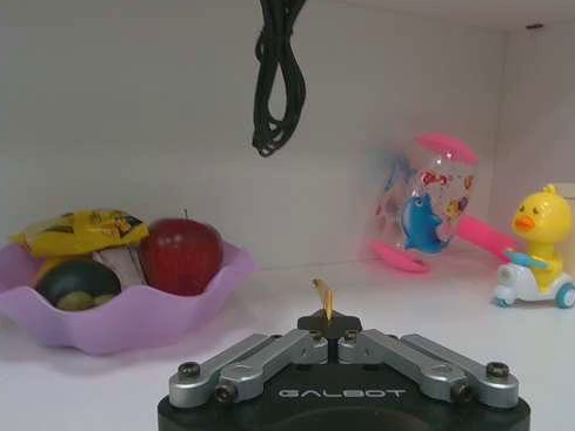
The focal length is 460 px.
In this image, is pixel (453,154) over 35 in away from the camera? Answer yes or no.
no
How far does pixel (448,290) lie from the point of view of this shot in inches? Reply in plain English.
Pixel (448,290) sits about 20.0 in away.
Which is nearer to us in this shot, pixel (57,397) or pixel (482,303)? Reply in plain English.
Pixel (57,397) is closer.
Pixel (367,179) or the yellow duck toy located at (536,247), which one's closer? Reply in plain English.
The yellow duck toy located at (536,247) is in front.
